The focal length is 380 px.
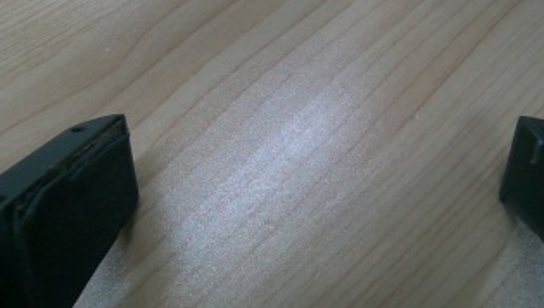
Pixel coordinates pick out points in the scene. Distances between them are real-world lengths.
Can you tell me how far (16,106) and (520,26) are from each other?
0.499 ft

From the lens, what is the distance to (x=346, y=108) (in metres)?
0.10

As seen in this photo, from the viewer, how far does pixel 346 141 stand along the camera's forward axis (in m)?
0.10

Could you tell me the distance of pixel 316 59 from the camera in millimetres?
109

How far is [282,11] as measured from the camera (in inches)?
4.58

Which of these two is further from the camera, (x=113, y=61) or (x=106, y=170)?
(x=113, y=61)

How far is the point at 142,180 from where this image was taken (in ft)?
0.33

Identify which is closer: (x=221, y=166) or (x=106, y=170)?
(x=106, y=170)

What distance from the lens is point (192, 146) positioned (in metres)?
0.10

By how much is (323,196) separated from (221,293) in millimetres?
33

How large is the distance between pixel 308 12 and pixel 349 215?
0.211 feet

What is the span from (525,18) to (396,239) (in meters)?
0.08

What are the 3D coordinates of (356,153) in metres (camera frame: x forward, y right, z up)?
(0.099, 0.023, 0.000)

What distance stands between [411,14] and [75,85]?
0.341ft

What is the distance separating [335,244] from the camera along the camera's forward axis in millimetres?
91

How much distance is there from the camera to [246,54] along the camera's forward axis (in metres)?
0.11

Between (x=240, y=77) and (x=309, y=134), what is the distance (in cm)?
2.7

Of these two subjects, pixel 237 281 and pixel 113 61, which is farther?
pixel 113 61

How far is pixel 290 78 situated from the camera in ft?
0.35

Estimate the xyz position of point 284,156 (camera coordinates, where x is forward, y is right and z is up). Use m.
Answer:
(0.100, 0.003, -0.001)

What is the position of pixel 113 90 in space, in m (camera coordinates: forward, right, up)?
(0.109, -0.045, 0.018)
